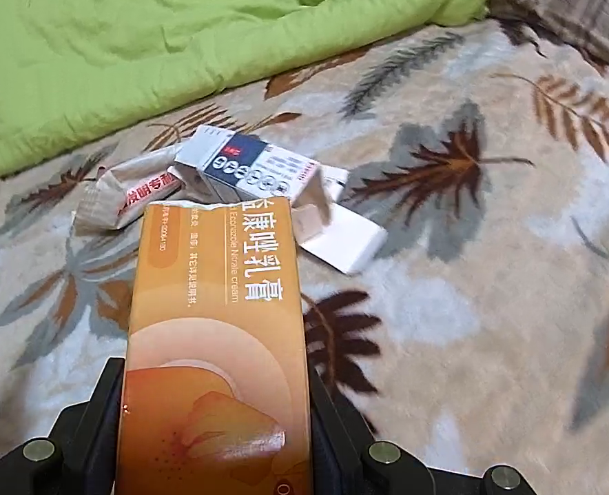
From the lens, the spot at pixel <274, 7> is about 50 centimetres away.
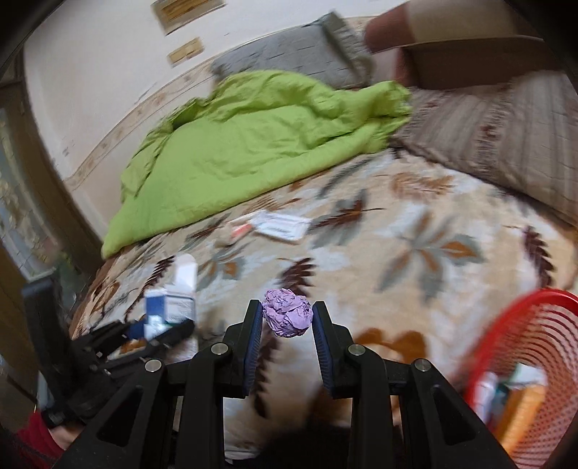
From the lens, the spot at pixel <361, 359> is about 7 centimetres away.
